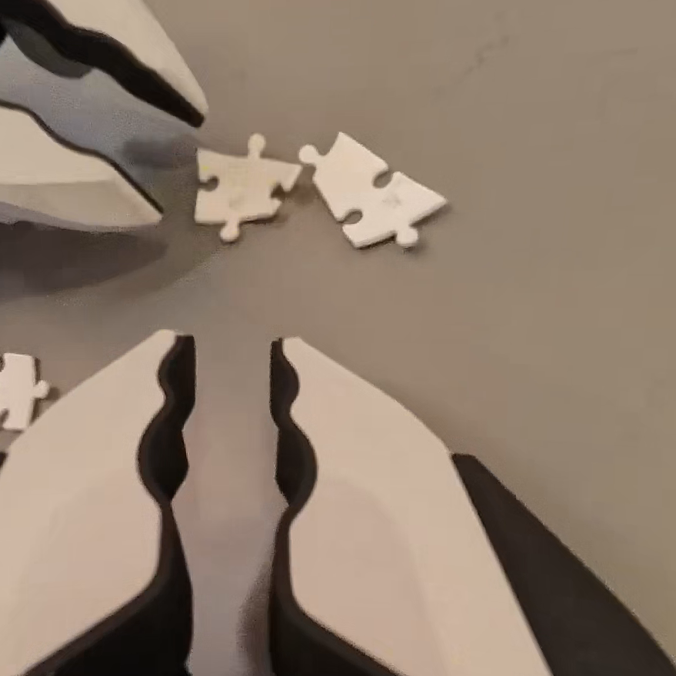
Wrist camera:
i need the depth for the spot at (601,554)
1) 13 cm
2) 21 cm
Answer: 1
Checking: how far is the spot at (421,524) from my camera right now?
1) 29 cm
2) 8 cm
3) 53 cm
4) 15 cm
Answer: 2
Let me know the depth of the spot at (123,372).
1) 7 cm
2) 11 cm
Answer: 2
In this picture, how far from the camera is the spot at (206,77)?
1) 22 cm
2) 31 cm
Answer: 1
Taking 8 cm as the threshold, is the spot at (231,488) beyond it from the camera?
1) Yes
2) No
Answer: 1
Compute the norm of the vector from the spot at (206,77) to the spot at (465,214).
1) 40 cm
2) 11 cm
3) 21 cm
Answer: 2
Depth to the spot at (563,201), please.
1) 17 cm
2) 8 cm
3) 34 cm
4) 69 cm
Answer: 1
